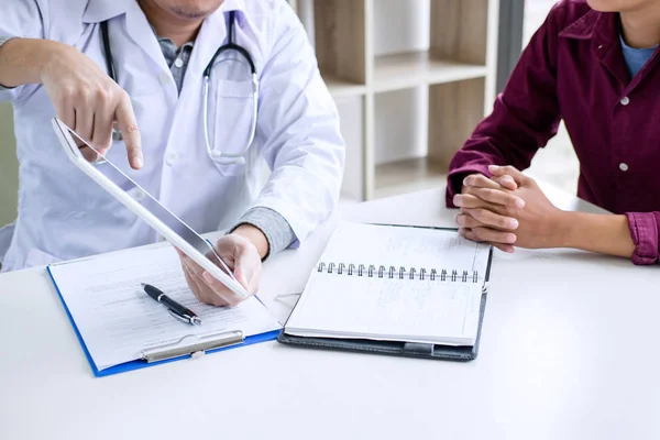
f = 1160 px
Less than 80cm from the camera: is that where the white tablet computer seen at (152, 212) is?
No
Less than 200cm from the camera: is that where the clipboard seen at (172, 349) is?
Yes
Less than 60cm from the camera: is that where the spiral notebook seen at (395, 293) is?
No
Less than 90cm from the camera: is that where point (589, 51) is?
No
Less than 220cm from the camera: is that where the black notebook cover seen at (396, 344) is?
Yes
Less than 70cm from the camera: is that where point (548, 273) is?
No
